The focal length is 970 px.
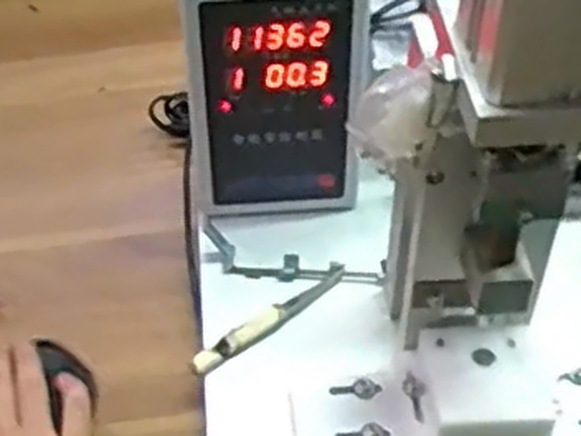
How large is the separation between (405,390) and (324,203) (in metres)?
0.161

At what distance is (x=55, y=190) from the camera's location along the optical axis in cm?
71.7

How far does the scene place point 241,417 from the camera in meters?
0.547

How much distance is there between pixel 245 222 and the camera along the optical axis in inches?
25.81

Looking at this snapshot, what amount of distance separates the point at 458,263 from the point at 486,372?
0.204ft

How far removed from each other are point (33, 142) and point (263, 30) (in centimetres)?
26.6

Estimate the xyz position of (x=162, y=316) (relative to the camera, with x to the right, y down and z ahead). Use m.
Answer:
(-0.083, 0.064, 0.625)

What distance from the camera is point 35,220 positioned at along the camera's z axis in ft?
2.275

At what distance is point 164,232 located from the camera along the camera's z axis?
66.8cm

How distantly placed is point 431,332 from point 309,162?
5.73 inches

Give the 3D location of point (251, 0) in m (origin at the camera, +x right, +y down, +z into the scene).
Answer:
(-0.023, -0.123, 0.549)

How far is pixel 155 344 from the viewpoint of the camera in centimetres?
61.2

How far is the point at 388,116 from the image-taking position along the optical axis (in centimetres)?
44.3

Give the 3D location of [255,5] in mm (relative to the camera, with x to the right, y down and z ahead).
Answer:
(-21, -120, 552)

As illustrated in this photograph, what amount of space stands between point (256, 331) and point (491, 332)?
0.446 feet

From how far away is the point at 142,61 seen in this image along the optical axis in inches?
31.93

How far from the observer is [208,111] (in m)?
0.599
